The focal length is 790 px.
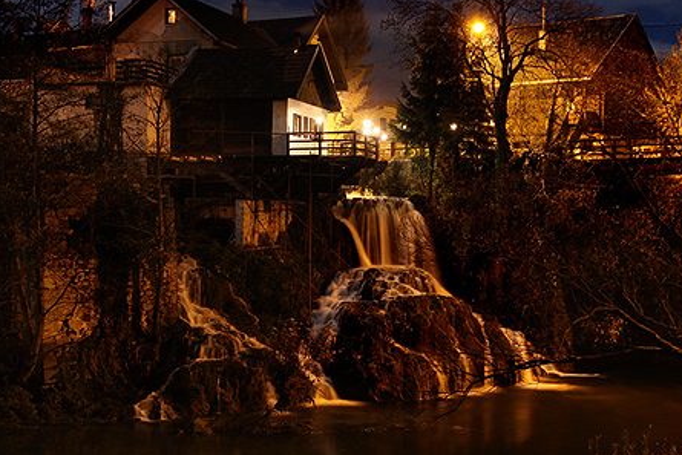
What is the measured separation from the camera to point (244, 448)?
18991mm

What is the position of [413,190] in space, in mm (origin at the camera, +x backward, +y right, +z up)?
(-41509, 3851, 1934)

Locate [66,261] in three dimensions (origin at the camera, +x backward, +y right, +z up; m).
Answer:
(-23.03, -7.26, -0.92)

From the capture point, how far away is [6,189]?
2100cm

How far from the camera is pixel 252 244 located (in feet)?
93.6

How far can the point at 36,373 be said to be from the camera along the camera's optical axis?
72.6 ft

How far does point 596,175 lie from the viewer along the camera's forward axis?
27548mm

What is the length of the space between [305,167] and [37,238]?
10.3 metres

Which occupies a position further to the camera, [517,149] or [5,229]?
[517,149]

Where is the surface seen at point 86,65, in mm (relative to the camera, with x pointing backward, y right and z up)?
(-21909, -6404, 4188)

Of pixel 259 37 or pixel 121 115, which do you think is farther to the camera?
pixel 259 37

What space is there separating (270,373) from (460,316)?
6.28 meters

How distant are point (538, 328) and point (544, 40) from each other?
1075cm

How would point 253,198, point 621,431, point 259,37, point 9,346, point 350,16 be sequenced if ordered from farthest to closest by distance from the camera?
point 350,16, point 259,37, point 253,198, point 9,346, point 621,431

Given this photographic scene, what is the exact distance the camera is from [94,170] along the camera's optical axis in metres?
22.8

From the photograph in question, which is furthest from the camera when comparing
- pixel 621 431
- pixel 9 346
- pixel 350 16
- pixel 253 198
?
pixel 350 16

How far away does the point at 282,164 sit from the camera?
29831mm

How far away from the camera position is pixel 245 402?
2163 centimetres

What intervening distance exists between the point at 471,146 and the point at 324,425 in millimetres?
15920

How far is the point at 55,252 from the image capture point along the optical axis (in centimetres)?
2282

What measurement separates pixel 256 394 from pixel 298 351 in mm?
2688

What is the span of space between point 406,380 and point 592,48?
54.8 ft

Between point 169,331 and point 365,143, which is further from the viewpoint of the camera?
point 365,143
